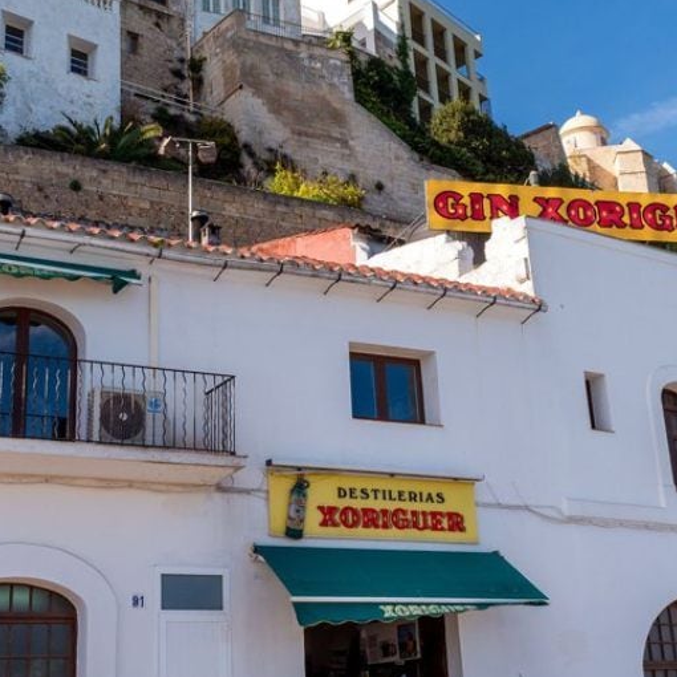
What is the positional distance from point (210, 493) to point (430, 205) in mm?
7240

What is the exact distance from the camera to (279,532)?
44.2 feet

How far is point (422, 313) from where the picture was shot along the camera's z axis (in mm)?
15641

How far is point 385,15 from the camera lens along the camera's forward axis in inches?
2250

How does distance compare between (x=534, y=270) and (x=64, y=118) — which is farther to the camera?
(x=64, y=118)

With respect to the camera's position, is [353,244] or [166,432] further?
[353,244]

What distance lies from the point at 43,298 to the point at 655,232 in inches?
448

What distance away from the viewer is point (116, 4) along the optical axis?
126 feet

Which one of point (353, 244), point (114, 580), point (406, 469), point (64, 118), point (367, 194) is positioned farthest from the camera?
point (367, 194)

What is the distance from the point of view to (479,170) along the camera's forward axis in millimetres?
46549

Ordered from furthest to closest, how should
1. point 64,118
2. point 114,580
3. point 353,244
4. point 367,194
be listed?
point 367,194, point 64,118, point 353,244, point 114,580

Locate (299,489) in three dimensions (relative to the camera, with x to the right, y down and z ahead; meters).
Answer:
(-0.45, 1.74, 13.66)

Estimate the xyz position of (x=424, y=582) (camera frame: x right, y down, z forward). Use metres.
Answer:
(0.99, 2.79, 13.55)

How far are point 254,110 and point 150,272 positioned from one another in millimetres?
28689

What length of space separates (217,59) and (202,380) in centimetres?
3225

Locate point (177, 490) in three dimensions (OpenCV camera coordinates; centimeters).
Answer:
(-175, 165, 1298)

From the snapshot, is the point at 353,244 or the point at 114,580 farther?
the point at 353,244

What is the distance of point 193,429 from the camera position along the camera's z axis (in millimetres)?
13171

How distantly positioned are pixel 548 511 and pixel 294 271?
465 cm

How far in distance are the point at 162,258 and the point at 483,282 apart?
219 inches

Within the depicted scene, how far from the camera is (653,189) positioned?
63614 millimetres

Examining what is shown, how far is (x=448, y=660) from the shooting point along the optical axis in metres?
14.3

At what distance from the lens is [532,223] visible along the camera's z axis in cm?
1685
